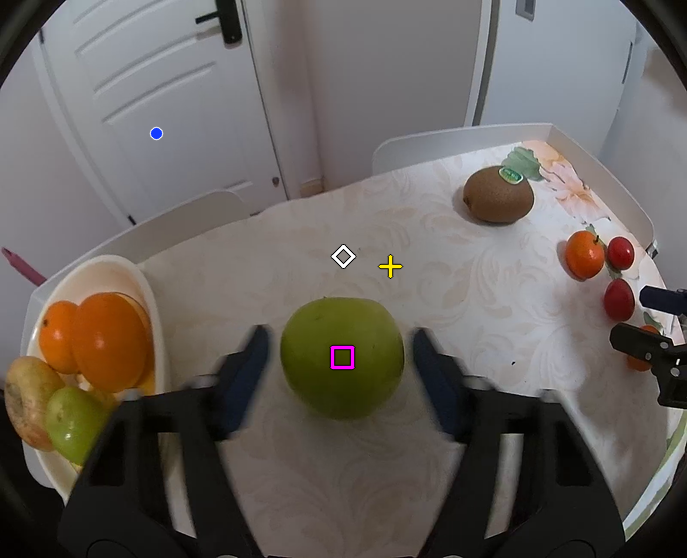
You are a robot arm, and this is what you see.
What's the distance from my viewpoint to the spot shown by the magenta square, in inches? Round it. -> 3 in
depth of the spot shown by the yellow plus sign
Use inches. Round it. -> 6 in
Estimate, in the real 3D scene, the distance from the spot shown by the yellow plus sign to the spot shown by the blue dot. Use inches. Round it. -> 41 in
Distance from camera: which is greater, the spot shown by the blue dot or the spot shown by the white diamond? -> the spot shown by the blue dot
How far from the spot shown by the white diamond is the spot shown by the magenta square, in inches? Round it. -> 4 in
